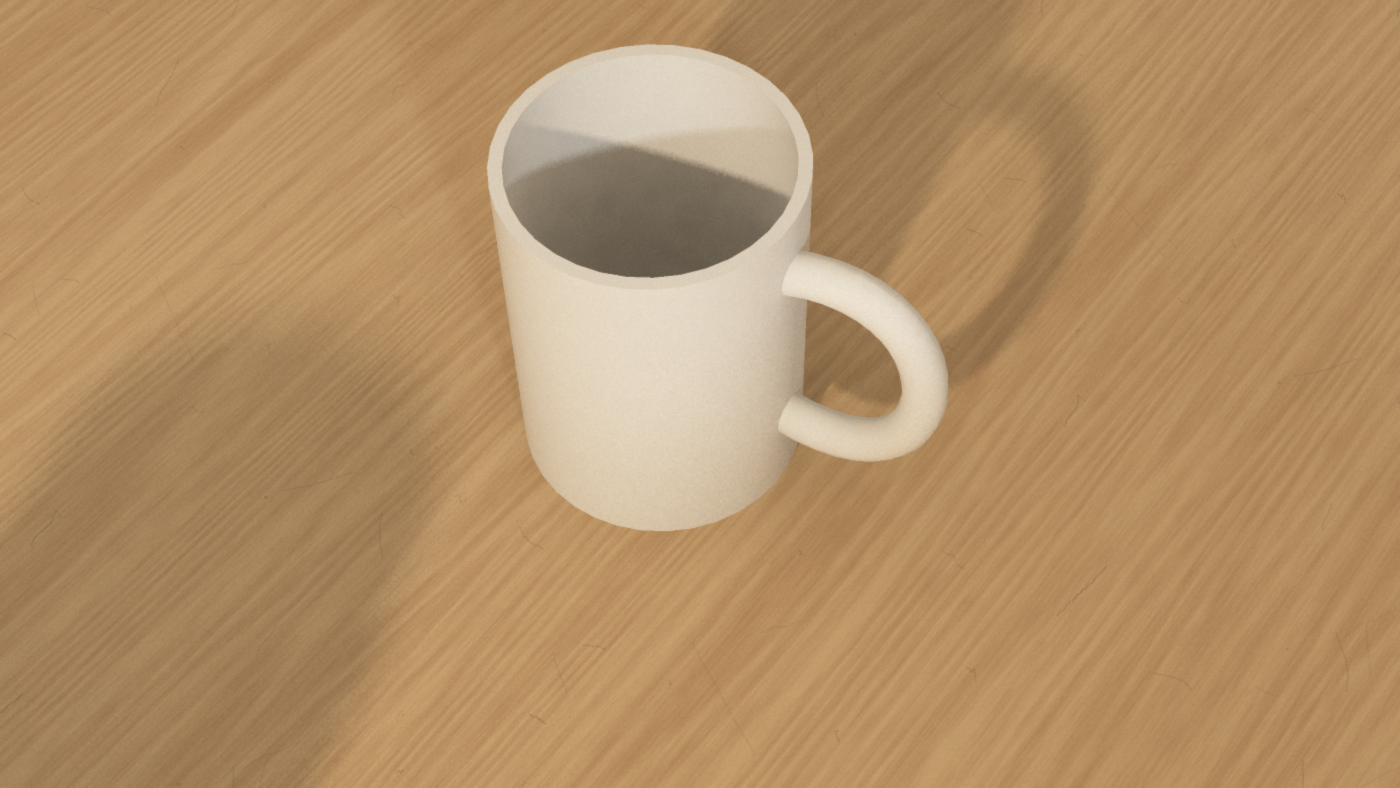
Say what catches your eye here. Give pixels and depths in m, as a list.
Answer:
- mug [695,348]: 0.420 m

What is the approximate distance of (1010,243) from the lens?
52.4 centimetres

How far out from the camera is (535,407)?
461 millimetres

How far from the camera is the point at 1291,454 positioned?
0.486m

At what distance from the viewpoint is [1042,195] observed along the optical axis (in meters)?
0.534

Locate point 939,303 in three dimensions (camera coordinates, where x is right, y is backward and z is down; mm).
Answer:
(60, -514, -23)

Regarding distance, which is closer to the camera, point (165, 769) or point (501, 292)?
point (165, 769)

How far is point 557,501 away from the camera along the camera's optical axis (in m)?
0.481

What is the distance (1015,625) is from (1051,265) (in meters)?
0.105

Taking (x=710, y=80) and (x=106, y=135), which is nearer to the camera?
(x=710, y=80)

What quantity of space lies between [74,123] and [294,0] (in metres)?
0.072

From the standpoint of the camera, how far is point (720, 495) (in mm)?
469

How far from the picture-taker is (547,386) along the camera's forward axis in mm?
446

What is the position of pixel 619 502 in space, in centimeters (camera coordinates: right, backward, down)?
(-1.8, -46.8, 2.5)

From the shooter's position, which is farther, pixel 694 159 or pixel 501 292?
pixel 501 292

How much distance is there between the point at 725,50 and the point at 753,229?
0.110 meters

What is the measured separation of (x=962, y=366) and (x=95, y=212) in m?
0.229

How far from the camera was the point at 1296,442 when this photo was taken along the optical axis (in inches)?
19.20
